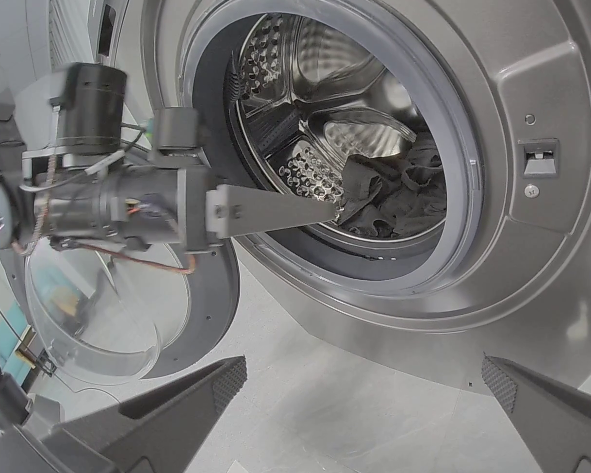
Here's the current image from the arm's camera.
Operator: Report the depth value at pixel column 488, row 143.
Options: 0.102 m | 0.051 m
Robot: 0.102 m
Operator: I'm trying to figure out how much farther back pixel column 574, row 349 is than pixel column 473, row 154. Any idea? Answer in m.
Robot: 0.022 m
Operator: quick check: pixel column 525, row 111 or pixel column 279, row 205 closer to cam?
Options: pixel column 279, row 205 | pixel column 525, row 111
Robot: pixel column 525, row 111
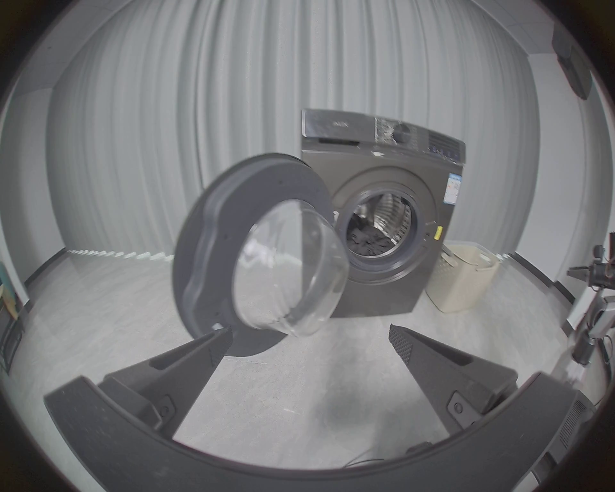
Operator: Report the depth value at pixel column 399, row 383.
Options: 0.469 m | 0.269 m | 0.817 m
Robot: 0.469 m
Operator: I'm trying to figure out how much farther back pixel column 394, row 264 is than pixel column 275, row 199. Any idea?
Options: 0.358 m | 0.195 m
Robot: 0.358 m
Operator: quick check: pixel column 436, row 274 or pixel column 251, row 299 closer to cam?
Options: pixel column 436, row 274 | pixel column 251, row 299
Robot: pixel column 251, row 299
